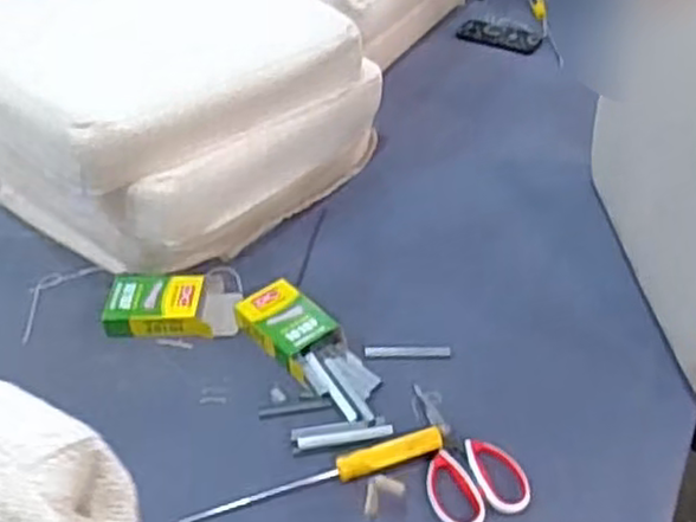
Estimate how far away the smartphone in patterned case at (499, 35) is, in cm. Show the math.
Edge pixels: (460, 25), (542, 44)
True span ≈ 16.5 cm
Apparent span = √((542 - 460)² + (44 - 25)²) = 84 px
Focal length ≈ 830 px
Distance from the camera = focal length × true span / apparent span = 830 × 16.5 / 84 = 163.0 cm
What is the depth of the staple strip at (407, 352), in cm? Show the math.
Edge pixels: (363, 352), (451, 352)
True span ≈ 10.4 cm
Apparent span = 451 - 363 = 88 px
Distance from the camera = focal length × true span / apparent span = 830 × 10.4 / 88 = 98.1 cm
